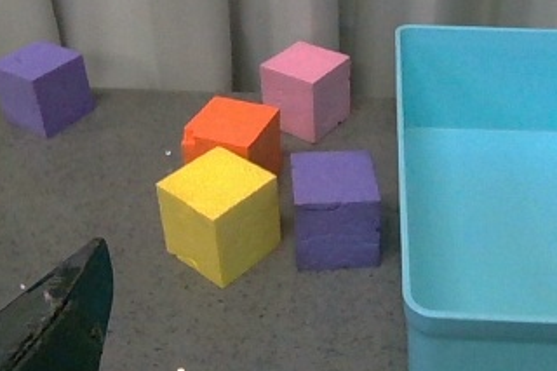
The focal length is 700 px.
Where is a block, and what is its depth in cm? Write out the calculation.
Position in the image: (218, 202)
Edge pixels: (189, 164), (255, 264)
Span in the image = sqrt((255 - 189)^2 + (264 - 164)^2) = 120 px
Actual span: about 8.3 cm
Depth = focal length * actual span / span in the image = 700 * 8.3 / 120 = 48.4 cm
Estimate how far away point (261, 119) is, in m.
0.54
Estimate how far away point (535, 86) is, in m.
0.61
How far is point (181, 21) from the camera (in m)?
0.68
